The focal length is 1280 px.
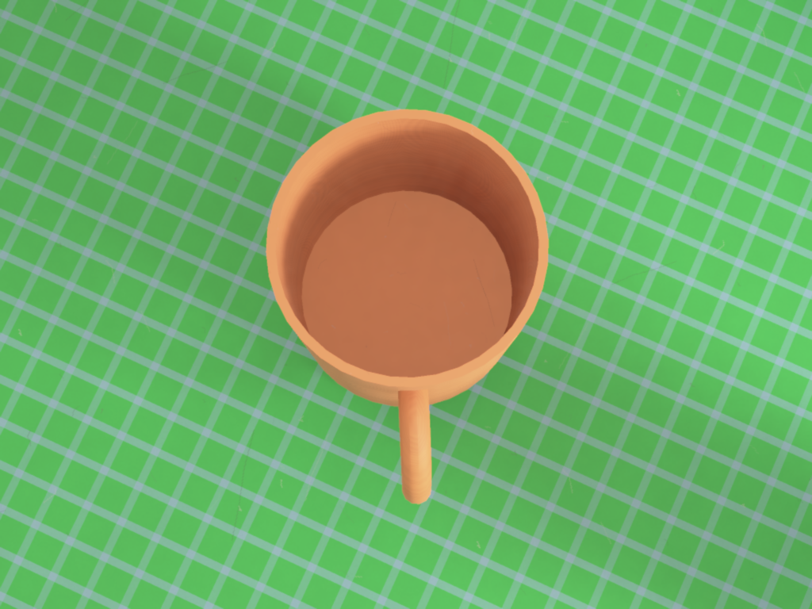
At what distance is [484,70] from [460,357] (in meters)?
0.118

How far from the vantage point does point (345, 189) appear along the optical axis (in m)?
0.475

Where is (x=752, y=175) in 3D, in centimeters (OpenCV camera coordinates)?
(13.9, -5.2, 51.4)

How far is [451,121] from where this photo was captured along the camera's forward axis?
1.336 ft

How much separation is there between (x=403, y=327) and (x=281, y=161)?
0.084 m

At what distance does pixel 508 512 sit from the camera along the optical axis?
495mm

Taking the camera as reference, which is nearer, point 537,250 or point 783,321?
point 537,250

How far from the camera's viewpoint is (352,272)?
1.654ft

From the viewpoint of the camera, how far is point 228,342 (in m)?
0.504

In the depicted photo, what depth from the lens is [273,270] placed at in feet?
1.314

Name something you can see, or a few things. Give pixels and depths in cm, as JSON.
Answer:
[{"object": "mug", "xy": [407, 262], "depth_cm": 50.5}]

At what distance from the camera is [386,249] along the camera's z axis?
505 mm

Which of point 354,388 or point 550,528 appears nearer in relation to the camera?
point 354,388

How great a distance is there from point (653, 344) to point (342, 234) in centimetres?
13.1

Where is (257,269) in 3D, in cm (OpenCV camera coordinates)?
(-5.9, -1.4, 50.8)

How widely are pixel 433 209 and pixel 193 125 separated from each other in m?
0.103

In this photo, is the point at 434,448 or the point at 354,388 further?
the point at 434,448

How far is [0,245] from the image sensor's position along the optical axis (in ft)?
1.672
